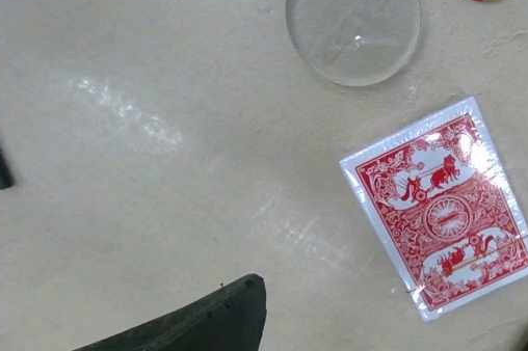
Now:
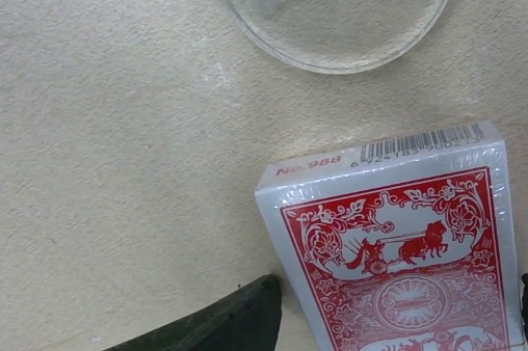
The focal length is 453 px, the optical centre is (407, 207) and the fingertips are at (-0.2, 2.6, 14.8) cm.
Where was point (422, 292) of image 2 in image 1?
[452, 208]
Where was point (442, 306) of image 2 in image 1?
[468, 216]
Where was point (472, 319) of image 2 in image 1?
[490, 221]
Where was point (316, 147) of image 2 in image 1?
[367, 136]
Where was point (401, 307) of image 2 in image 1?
[442, 223]
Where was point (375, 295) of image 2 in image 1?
[423, 217]
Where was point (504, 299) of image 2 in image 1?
[506, 200]
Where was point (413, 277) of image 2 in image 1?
[444, 197]
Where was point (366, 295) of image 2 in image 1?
[417, 218]
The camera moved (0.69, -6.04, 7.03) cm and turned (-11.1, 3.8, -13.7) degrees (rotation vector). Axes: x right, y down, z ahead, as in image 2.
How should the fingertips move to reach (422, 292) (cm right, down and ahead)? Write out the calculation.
Match in image 1: (452, 208)
Lens distortion: small
Without the rotation = (452, 208) rotated by (11.1, -3.8, 13.7) degrees = (432, 127)
Parallax in y = 127 - 292 = -165 px
Pixels from centre = 127 - 207 = -80 px
Depth = (focal length * move down - pixels from centre * move ahead) / parallax = (453 * (-6.04) - (-80) * 7.03) / (-165) = (-2736.12 - (-562.4)) / (-165) = -2173.72 / (-165) = 13.2 cm
Right of the camera = (x - centre x) * depth / focal length = (422 - 407) * 13.2 / 453 = 0.4 cm
Down from the camera = (y - centre y) * depth / focal length = (292 - 207) * 13.2 / 453 = 2.5 cm
From the fingertips = (right, down, depth) - fingertips = (0.4, 2.5, 13.2) - (-0.2, 2.6, 14.8) = (0.6, -0.1, -1.6) cm
If I closed now, would that point be between the fingertips? maybe
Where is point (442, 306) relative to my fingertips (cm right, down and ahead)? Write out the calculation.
Match in image 1: (468, 216)
Lens distortion: small
Without the rotation = (468, 216) rotated by (11.1, -3.8, 13.7) degrees = (445, 139)
Parallax in y = 139 - 306 = -167 px
Pixels from centre = 139 - 207 = -68 px
Depth = (focal length * move down - pixels from centre * move ahead) / parallax = (453 * (-6.04) - (-68) * 7.03) / (-167) = (-2736.12 - (-478.04)) / (-167) = -2258.08 / (-167) = 13.5 cm
Right of the camera = (x - centre x) * depth / focal length = (442 - 407) * 13.5 / 453 = 1.0 cm
Down from the camera = (y - centre y) * depth / focal length = (306 - 207) * 13.5 / 453 = 3.0 cm
From the fingertips = (right, down, depth) - fingertips = (1.0, 3.0, 13.5) - (-0.2, 2.6, 14.8) = (1.2, 0.4, -1.3) cm
If I closed now, would that point be between the fingertips? yes
